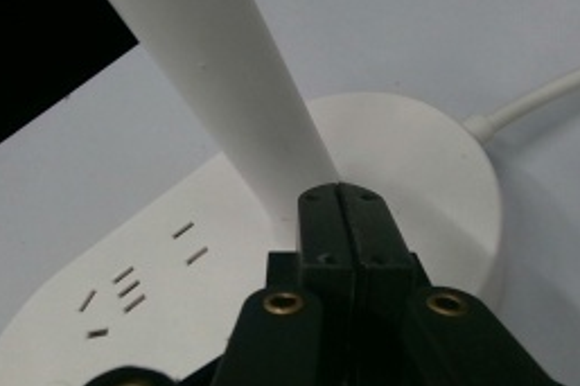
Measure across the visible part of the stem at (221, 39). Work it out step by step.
Real span ~ 2.1 cm
Opposite edges: (169, 78), (258, 13)
Span in pixels = sqrt((258 - 169)**2 + (78 - 13)**2) = 110 px
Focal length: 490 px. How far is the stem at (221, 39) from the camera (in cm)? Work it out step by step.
Distance from the camera = focal length * real span / span in pixels = 490 * 2.1 / 110 = 9.4 cm
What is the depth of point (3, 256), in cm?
23.9
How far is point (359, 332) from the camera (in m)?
0.073
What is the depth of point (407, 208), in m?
0.139
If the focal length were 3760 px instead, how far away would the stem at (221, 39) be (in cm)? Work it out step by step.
Distance from the camera = focal length * real span / span in pixels = 3760 * 2.1 / 110 = 71.8 cm
